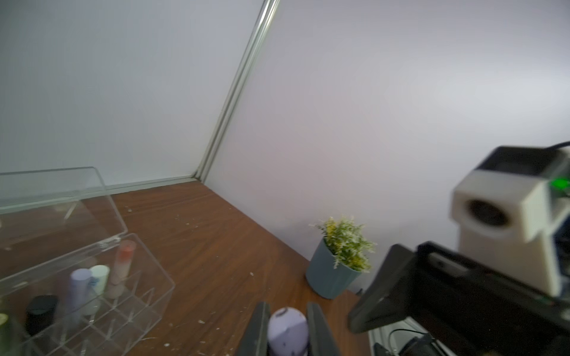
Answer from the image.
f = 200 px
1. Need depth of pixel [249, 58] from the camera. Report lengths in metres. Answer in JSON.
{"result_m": 0.636}
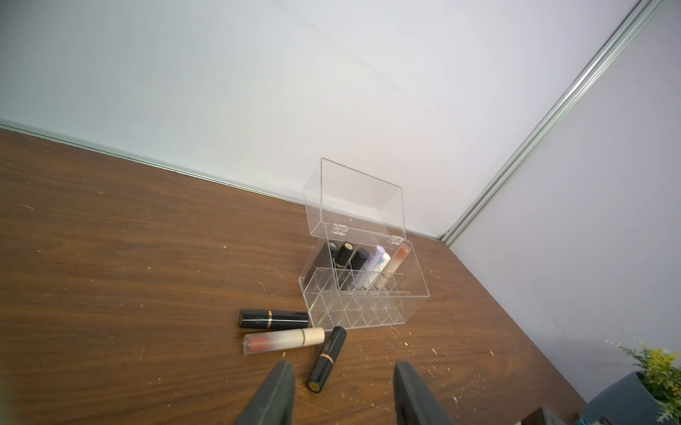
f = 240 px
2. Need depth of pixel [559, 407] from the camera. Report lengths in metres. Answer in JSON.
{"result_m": 0.460}
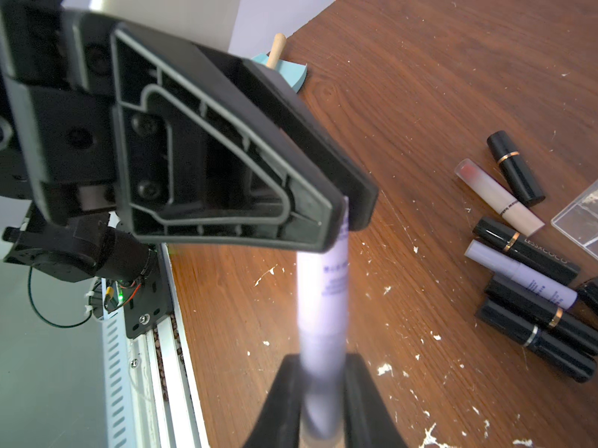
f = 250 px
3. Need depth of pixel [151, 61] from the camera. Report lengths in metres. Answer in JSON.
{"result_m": 0.077}
